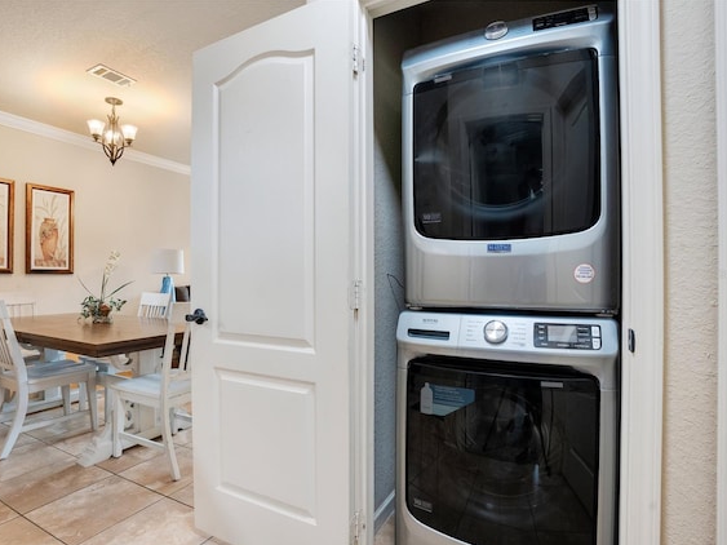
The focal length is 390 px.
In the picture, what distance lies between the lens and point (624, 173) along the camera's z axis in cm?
97

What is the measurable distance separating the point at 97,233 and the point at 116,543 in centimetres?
382

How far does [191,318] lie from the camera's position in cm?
163

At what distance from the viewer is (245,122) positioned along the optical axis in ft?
5.02

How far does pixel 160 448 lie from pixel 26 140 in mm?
3522

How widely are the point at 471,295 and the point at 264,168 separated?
0.89m

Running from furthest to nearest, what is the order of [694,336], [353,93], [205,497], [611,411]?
1. [205,497]
2. [353,93]
3. [611,411]
4. [694,336]

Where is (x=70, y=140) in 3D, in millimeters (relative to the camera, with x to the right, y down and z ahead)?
(-3146, -1419, 4133)

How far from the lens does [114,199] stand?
15.1 feet

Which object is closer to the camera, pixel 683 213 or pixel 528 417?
pixel 683 213

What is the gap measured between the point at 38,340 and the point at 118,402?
614mm

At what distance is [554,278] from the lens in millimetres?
1203

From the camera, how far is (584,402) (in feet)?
3.76

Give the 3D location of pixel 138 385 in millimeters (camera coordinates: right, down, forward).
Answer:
(-1375, 690, 2363)

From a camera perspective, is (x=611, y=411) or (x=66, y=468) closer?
(x=611, y=411)

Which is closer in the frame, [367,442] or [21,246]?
[367,442]

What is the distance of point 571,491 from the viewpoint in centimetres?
117

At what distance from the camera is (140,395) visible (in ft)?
7.47

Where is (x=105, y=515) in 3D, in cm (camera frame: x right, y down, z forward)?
(-121, 114, 181)

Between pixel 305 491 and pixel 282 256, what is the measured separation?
2.81ft

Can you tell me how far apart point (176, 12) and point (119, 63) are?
0.86m

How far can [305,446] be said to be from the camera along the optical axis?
4.63 ft

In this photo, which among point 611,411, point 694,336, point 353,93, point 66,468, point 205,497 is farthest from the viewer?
point 66,468
